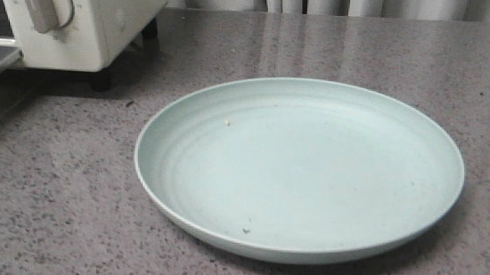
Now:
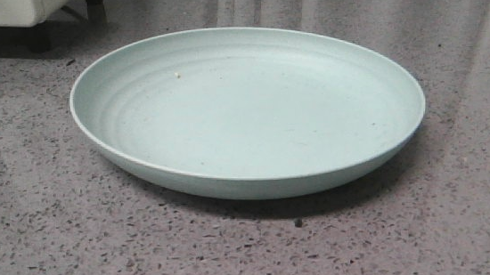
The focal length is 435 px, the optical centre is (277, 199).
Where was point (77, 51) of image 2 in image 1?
[135, 91]
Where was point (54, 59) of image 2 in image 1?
[114, 99]
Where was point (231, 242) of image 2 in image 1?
out of view
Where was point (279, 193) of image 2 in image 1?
[321, 261]
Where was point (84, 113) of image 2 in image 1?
[145, 166]
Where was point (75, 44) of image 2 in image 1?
[133, 83]
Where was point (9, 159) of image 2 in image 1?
[77, 207]
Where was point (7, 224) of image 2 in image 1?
[77, 274]
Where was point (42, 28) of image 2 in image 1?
[105, 70]
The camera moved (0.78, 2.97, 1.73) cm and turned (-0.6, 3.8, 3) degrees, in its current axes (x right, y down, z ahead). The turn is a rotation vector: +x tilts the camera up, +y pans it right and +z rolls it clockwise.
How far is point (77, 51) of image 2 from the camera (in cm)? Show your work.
In image 1: (135, 91)
Lens distortion: small
With the camera's turn undone = (135, 91) rotated by (0.6, -3.8, -3) degrees = (96, 92)
Shift in y = 92 − 51 = 41 px
Pixels from centre = 92 − 199 = -107 px
Depth = (focal length × move down − pixels from centre × move ahead) / shift = (435 × 2.97 − (-107) × 1.73) / 41 = (1291.95 − (-185.11)) / 41 = 1477.06 / 41 = 36.0 cm
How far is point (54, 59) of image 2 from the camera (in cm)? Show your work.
In image 1: (114, 99)
Lens distortion: small
With the camera's turn undone = (114, 99) rotated by (0.6, -3.8, -3) degrees = (74, 101)
Shift in y = 101 − 59 = 42 px
Pixels from centre = 101 − 199 = -98 px
Depth = (focal length × move down − pixels from centre × move ahead) / shift = (435 × 2.97 − (-98) × 1.73) / 42 = (1291.95 − (-169.54)) / 42 = 1461.49 / 42 = 34.8 cm
